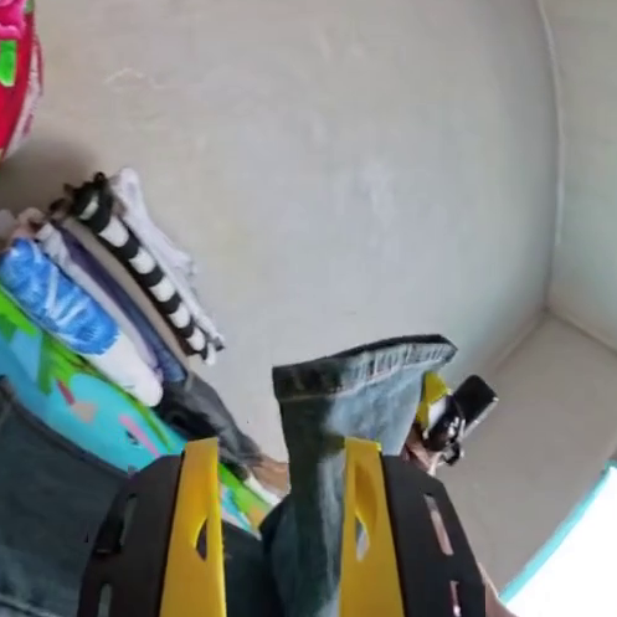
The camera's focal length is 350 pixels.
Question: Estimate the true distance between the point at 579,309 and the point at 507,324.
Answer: about 77.4 centimetres

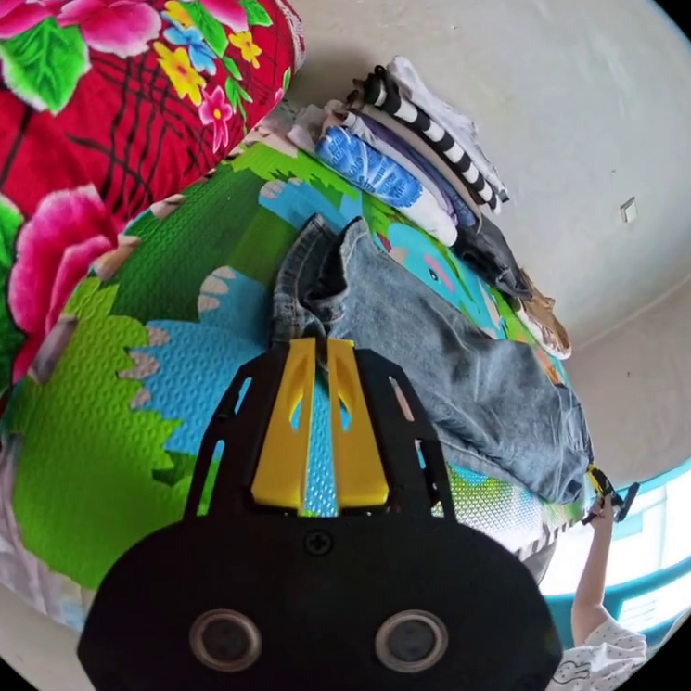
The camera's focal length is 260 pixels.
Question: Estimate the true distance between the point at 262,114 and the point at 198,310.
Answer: about 35.6 centimetres

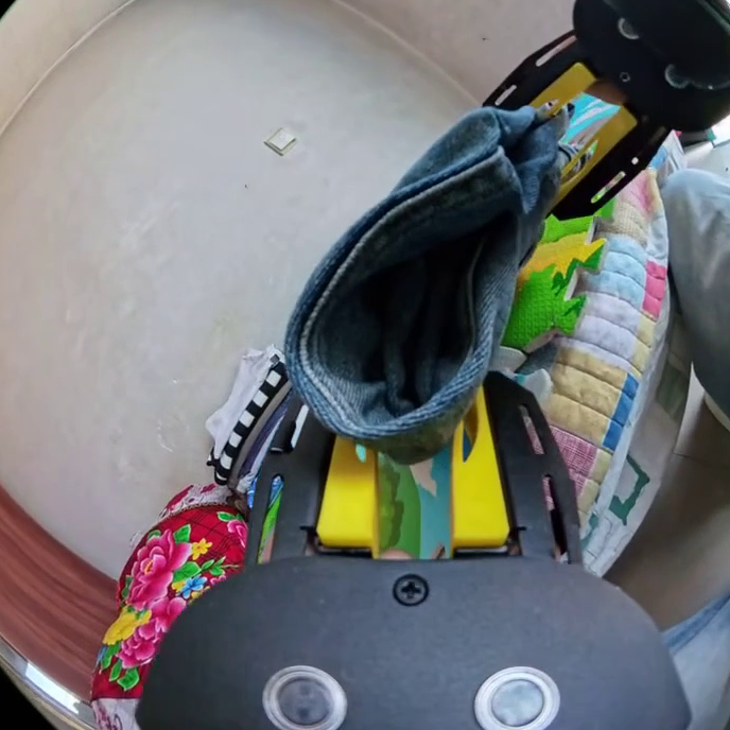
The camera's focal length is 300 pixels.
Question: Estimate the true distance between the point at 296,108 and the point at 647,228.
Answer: about 152.7 centimetres

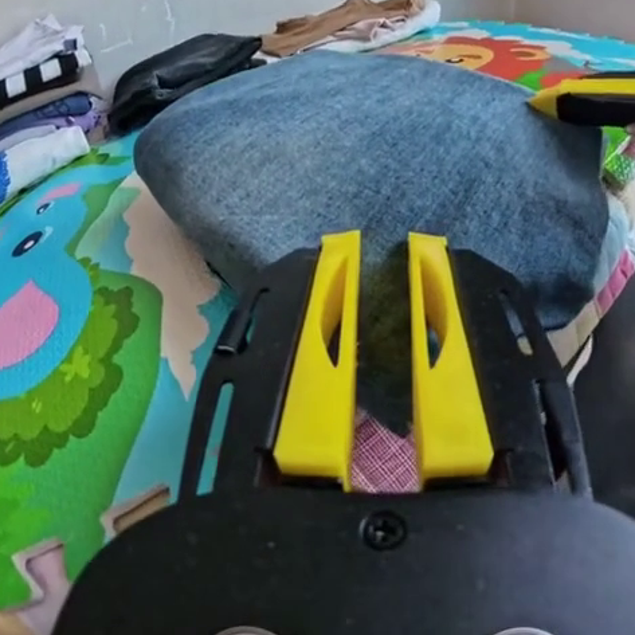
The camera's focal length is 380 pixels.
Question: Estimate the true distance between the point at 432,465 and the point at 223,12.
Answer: about 122.7 centimetres

